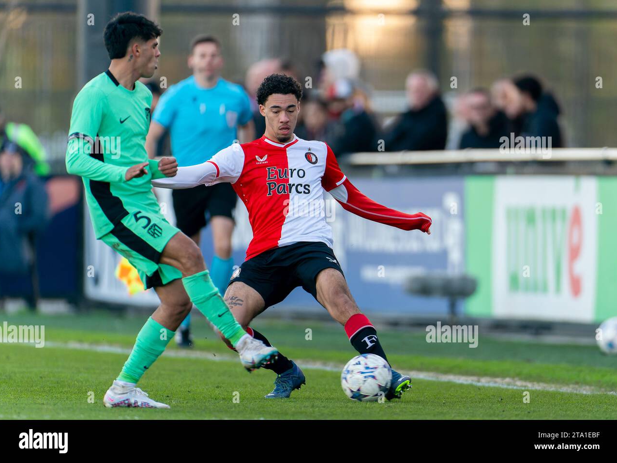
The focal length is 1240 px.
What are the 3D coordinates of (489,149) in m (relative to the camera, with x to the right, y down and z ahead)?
(1.91, -0.86, 13.05)

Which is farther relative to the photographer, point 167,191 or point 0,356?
point 167,191

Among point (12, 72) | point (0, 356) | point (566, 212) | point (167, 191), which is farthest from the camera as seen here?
point (12, 72)

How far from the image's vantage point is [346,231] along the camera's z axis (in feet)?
44.1

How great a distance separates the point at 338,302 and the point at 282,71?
7.35 meters

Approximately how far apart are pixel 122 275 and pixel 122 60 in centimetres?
522

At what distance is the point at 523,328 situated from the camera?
12030 mm

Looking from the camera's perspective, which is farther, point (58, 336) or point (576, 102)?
point (576, 102)

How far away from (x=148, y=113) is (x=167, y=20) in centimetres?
1096

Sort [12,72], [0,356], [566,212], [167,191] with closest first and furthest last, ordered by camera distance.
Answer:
[0,356]
[566,212]
[167,191]
[12,72]

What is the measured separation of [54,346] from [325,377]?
3.15 meters

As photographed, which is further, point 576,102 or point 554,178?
point 576,102

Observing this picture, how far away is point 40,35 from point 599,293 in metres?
9.46

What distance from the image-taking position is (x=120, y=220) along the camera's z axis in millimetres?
6626

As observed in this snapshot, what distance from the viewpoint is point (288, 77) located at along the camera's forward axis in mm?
7297

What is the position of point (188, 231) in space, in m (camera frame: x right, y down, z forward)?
(-1.02, 0.00, 10.48)

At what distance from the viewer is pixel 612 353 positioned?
1049cm

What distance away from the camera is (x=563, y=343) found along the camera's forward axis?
11.6m

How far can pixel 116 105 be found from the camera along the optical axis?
22.1ft

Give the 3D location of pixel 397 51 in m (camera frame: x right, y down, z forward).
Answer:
(1.31, -2.66, 18.31)

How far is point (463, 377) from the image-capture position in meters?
8.96

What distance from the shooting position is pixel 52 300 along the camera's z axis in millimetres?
15307
